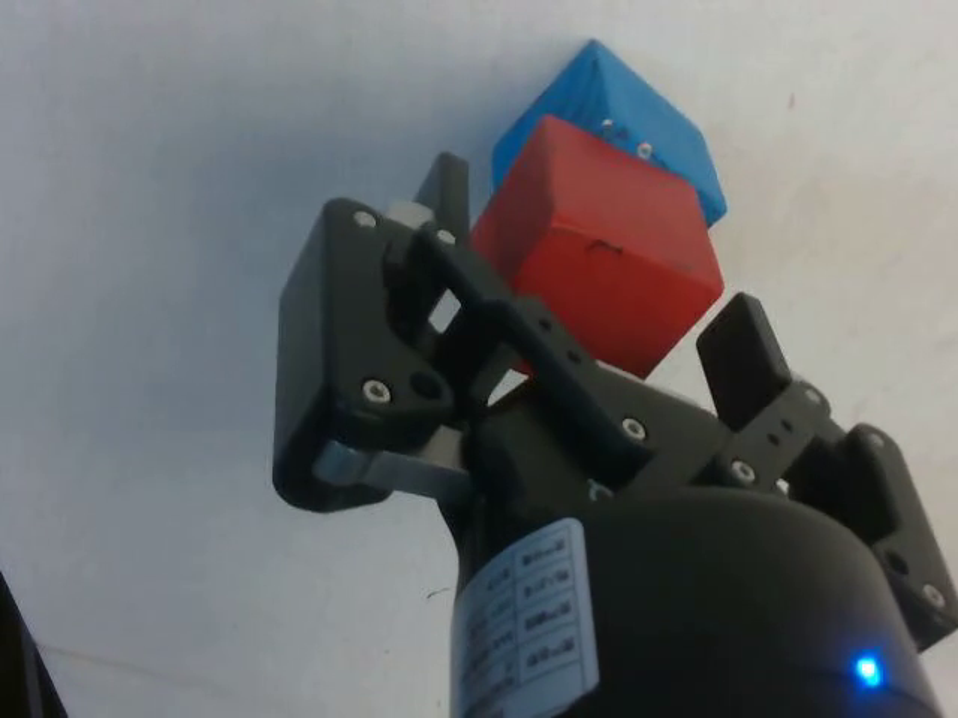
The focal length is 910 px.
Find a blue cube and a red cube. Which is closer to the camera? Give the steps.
Blue cube: at (596, 93), depth ~ 25.9 cm
Red cube: at (593, 231), depth ~ 21.3 cm
Depths: 21.3 < 25.9
Closer to the camera: red cube
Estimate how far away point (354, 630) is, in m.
0.520
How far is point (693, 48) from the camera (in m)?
0.283
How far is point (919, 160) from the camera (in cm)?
31.1
